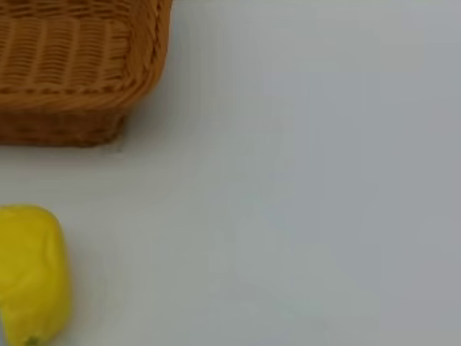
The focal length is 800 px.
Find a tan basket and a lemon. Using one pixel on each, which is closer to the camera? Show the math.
Tan basket: pixel (18, 38), depth ≈ 64.3 cm
Lemon: pixel (18, 239), depth ≈ 42.8 cm
Depths: 42.8 < 64.3
Closer to the camera: lemon
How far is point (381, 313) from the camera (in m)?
0.450
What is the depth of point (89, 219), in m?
0.512
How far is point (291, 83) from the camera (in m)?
0.592
